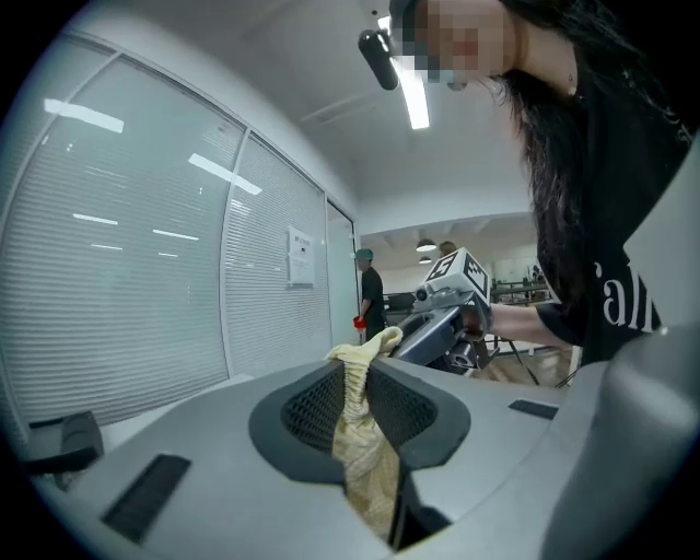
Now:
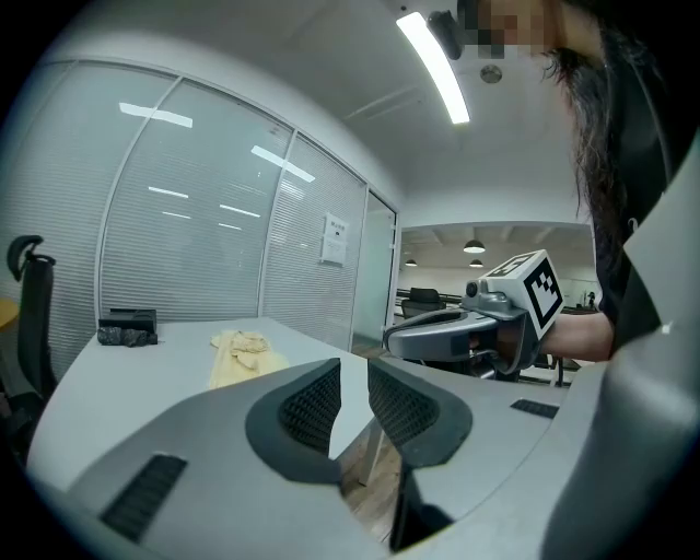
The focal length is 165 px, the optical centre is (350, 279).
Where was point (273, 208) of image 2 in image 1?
[225, 227]
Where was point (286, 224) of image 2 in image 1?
[243, 246]
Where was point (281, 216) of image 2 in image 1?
[236, 235]
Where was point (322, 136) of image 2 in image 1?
[277, 138]
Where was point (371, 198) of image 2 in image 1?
[329, 207]
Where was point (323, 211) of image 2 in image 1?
[284, 225]
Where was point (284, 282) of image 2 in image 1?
[252, 321]
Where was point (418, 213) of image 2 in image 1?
[375, 220]
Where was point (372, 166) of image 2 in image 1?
[328, 174]
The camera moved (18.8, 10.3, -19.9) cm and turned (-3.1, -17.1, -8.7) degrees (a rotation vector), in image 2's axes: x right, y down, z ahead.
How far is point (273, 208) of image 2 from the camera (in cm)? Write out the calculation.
Match in image 1: (225, 227)
Lens distortion: too large to triangulate
Estimated depth ≈ 110.8 cm
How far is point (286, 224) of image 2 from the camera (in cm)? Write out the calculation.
Match in image 1: (243, 246)
Lens distortion: too large to triangulate
Estimated depth ≈ 120.8 cm
